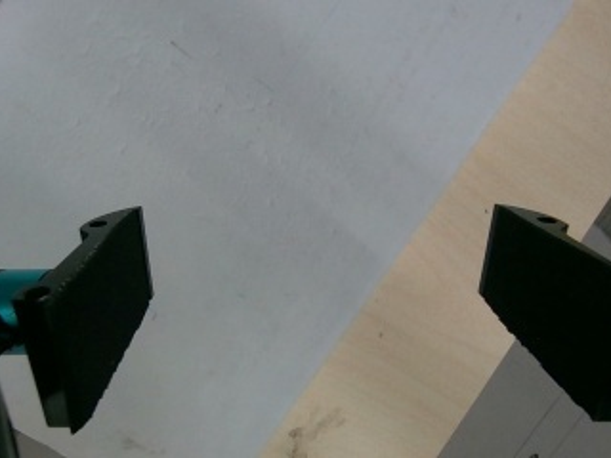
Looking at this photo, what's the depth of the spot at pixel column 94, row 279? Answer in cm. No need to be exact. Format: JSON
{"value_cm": 7}
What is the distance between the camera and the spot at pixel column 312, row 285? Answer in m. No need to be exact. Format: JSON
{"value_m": 0.26}
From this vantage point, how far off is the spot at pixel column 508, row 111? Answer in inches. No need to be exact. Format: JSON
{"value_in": 12}
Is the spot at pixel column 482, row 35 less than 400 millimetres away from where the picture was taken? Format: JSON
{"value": true}
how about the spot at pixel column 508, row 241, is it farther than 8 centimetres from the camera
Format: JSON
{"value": true}
